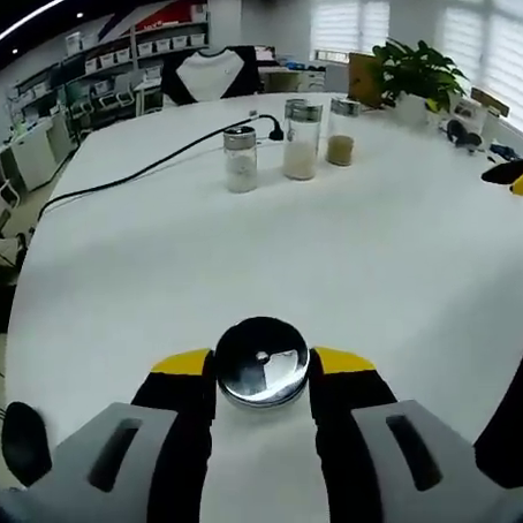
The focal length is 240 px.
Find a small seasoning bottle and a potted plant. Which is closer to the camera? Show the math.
Small seasoning bottle: pixel (240, 139), depth ≈ 29.1 cm
Potted plant: pixel (411, 76), depth ≈ 60.3 cm
Depths: 29.1 < 60.3
Closer to the camera: small seasoning bottle
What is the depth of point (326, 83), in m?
1.870
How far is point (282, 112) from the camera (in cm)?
70.0
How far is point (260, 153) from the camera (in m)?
0.447
